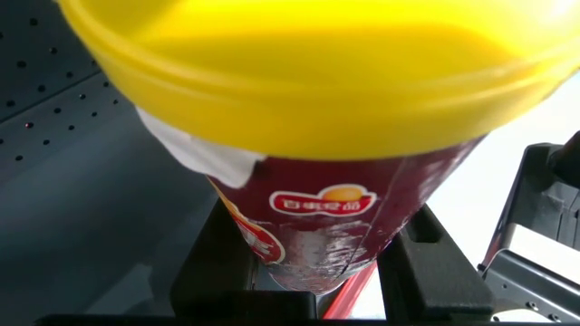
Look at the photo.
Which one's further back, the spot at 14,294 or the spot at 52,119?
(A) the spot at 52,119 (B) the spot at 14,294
(A)
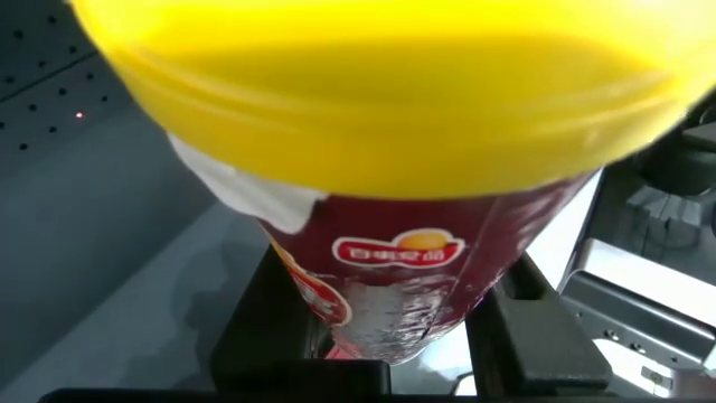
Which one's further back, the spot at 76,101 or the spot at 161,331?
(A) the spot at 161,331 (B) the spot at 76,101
(B)
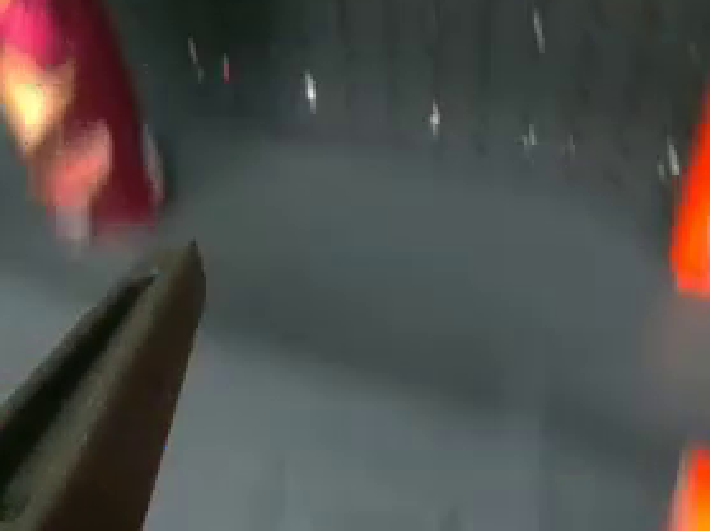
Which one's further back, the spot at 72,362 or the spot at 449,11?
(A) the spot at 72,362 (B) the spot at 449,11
(B)
